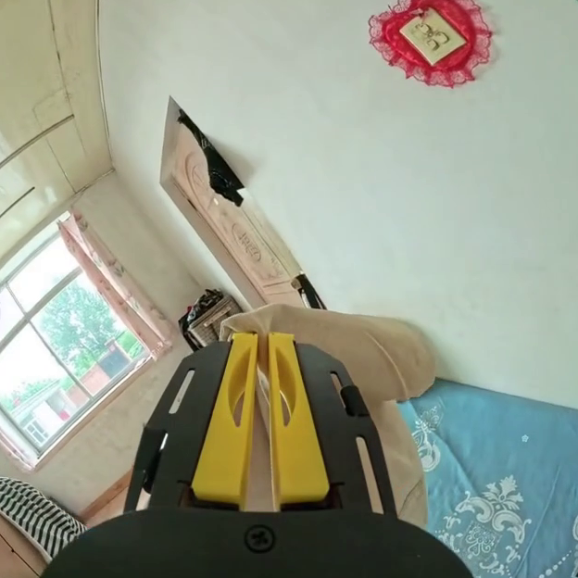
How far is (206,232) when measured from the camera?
8.863 ft

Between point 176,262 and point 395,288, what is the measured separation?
11.377ft

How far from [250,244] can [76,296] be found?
10.622ft

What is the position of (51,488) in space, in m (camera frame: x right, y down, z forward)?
(-4.007, 3.156, 2.262)

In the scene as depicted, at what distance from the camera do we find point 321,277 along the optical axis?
1564mm

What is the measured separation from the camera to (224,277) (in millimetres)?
2949

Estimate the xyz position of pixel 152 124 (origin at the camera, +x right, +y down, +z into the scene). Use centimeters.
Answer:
(-109.3, -145.5, 182.4)

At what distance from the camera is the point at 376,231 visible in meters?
1.042

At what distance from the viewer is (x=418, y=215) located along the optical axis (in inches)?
33.27

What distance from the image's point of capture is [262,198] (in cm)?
153.1

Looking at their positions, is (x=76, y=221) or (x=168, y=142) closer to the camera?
(x=168, y=142)

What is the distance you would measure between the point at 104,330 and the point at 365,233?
4043mm

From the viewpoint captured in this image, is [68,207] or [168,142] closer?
[168,142]

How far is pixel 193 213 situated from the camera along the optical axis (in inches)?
104.93

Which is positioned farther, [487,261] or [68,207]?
[68,207]

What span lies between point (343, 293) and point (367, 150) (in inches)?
32.69

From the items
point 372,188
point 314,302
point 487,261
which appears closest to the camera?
point 487,261

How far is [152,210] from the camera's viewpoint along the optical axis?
3.387m

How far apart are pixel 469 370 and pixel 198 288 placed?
12.049 ft

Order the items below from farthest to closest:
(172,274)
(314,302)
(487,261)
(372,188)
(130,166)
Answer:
(172,274), (130,166), (314,302), (372,188), (487,261)

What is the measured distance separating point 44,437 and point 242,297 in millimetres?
4131

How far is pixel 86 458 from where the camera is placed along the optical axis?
2733mm

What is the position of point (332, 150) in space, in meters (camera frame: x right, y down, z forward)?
(0.175, -0.537, 0.946)
